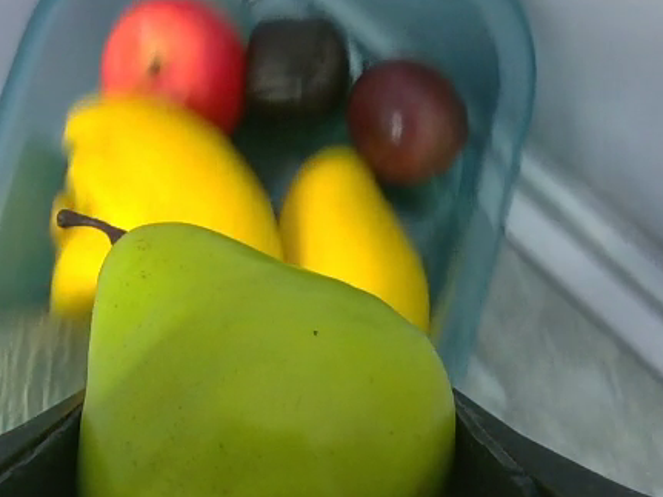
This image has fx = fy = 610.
Looking down the gripper's axis, the fingertips are behind the teal tray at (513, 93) by 14 centimetres.
Relative to my fingers, the red apple is on my left.
The dark fruit sits 21 centimetres from the gripper's fingertips.
Along the tool axis, the dark red plum sits beyond the tool tip by 17 centimetres.
Only counting the approach direction, the red apple is forward of the fingertip plane by 20 centimetres.
The straight-line distance between the gripper tips and the green pear is 5 centimetres.
